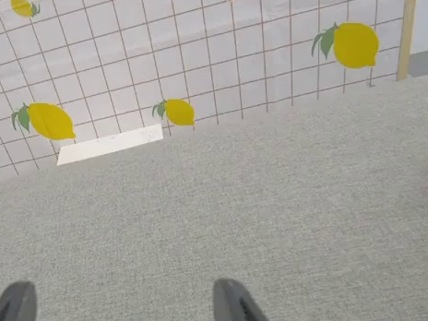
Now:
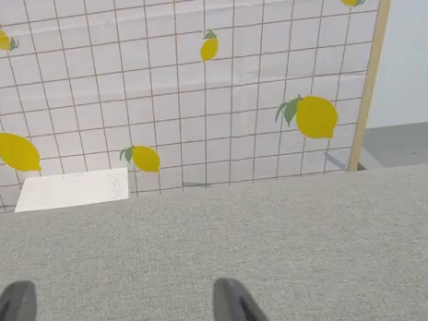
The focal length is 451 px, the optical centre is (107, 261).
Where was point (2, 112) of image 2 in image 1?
[31, 82]
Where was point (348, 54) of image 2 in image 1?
out of view
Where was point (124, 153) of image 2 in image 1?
[157, 109]
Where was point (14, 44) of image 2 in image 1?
[35, 10]
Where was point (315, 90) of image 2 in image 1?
[351, 16]
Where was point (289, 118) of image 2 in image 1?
[326, 50]
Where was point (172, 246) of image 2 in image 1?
[216, 170]
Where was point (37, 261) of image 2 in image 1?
[83, 201]
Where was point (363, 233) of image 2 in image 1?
[419, 132]
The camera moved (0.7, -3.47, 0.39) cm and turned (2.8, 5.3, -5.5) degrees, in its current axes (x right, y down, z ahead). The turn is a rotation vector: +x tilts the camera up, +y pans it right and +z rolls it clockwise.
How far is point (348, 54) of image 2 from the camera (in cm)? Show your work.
In image 1: out of view, so can't triangulate
Depth ≈ 80.3 cm
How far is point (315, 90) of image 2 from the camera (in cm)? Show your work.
In image 1: (351, 16)
Lens distortion: too large to triangulate
Depth ≈ 84.6 cm
